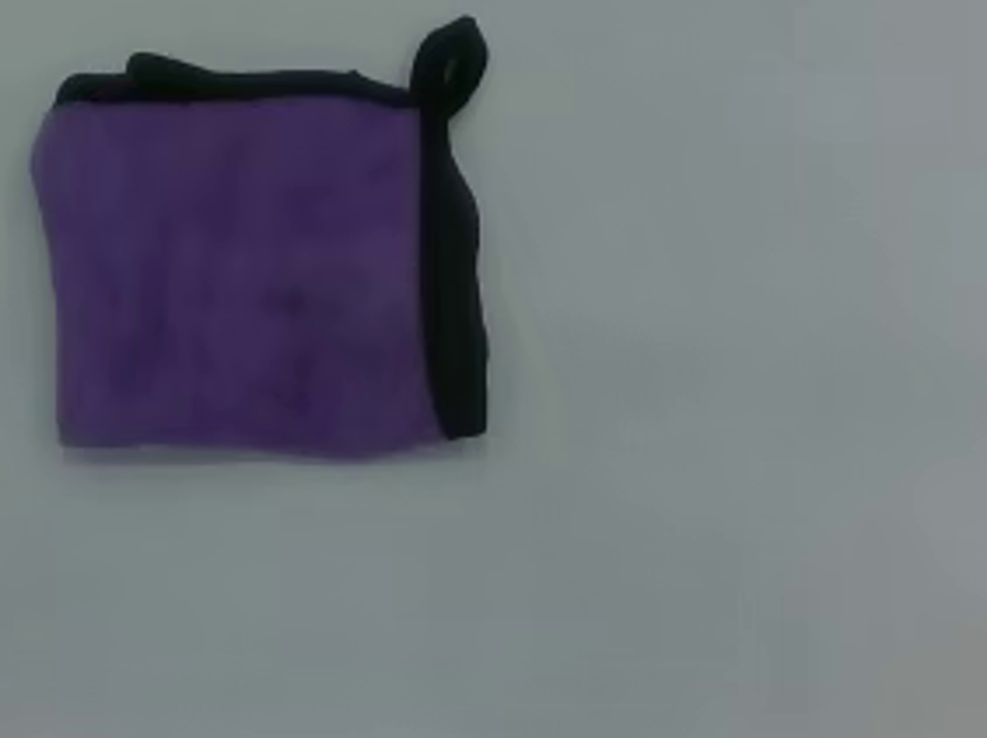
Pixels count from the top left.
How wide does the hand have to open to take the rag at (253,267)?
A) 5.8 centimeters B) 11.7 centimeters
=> B
